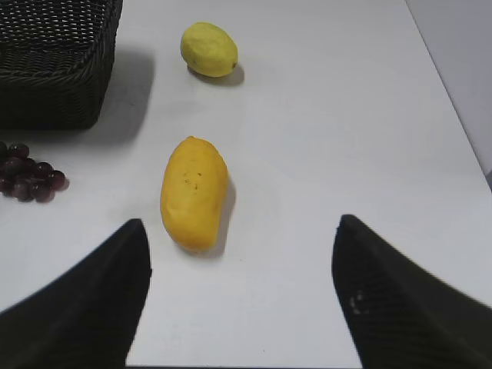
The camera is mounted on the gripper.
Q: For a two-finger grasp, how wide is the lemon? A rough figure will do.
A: About 75 mm across.
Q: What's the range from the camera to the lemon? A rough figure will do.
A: 465 mm from the camera.
